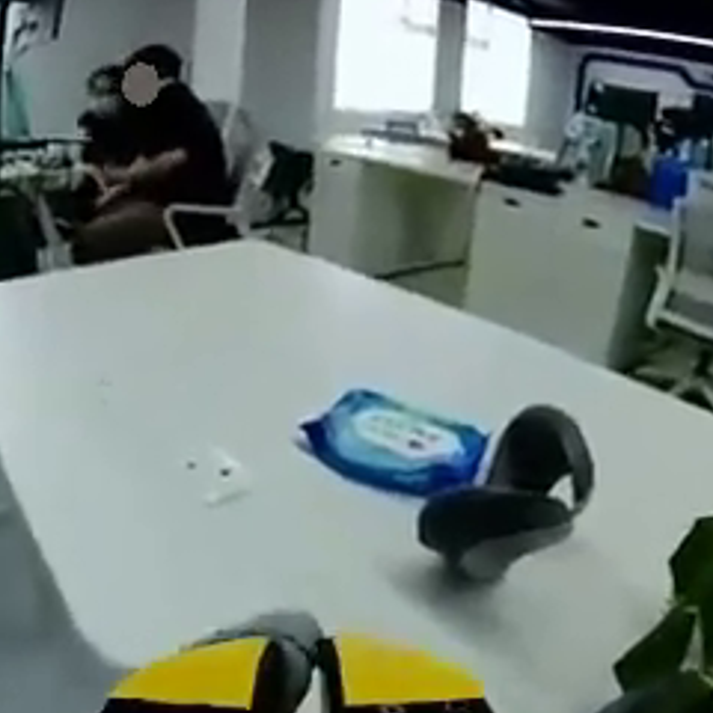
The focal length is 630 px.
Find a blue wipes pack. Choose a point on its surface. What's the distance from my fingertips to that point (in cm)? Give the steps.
Where the fingertips would meet: at (331, 613), depth ~ 12.8 cm
Blue wipes pack: at (381, 444), depth ~ 59.5 cm
Ahead = object depth - fingertip depth = 59.5 - 12.8 = 46.7 cm
Right of the fingertips ~ 8.7 cm
Down from the fingertips ~ 2.8 cm
Straight-line distance = sqrt(ahead**2 + right**2 + down**2) = sqrt(46.7**2 + 8.7**2 + 2.8**2) = 47.6 cm
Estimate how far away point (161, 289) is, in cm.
106.6
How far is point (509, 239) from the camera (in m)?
2.680
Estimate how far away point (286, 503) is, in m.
0.545
